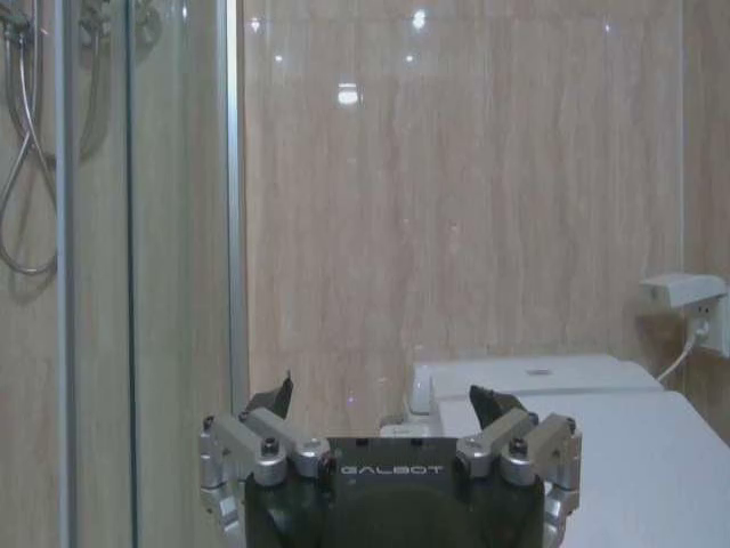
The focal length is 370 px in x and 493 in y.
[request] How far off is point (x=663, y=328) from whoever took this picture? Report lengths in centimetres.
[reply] 86.9
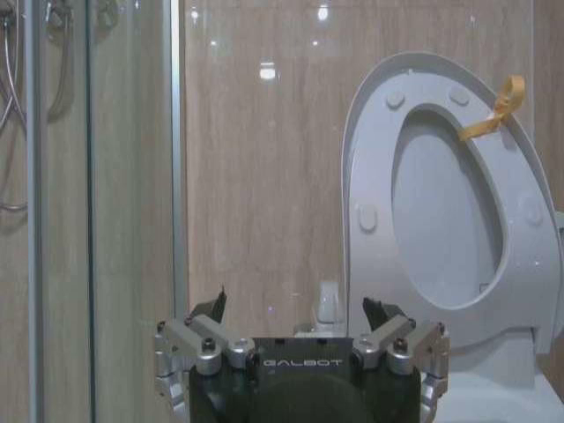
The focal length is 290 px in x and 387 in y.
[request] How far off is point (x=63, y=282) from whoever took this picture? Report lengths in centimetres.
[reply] 39.9
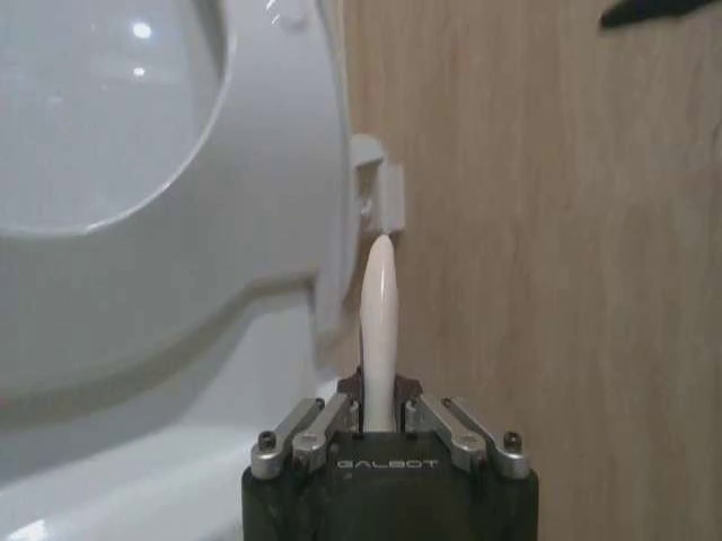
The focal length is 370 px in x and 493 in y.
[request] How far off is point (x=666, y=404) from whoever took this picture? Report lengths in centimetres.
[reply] 41.0
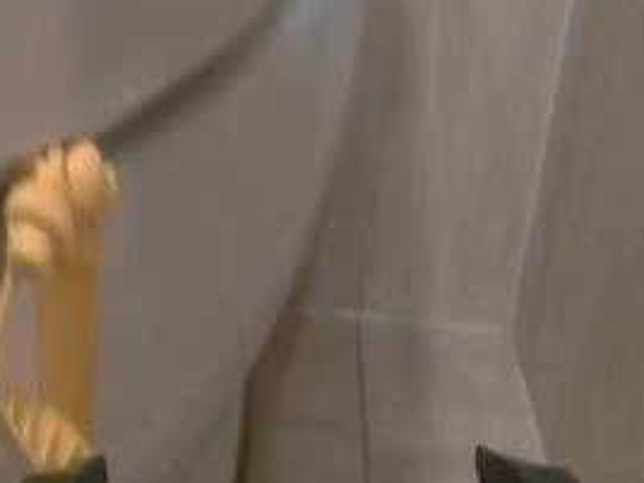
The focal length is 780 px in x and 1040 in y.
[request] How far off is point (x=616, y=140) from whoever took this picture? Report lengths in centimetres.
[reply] 71.4
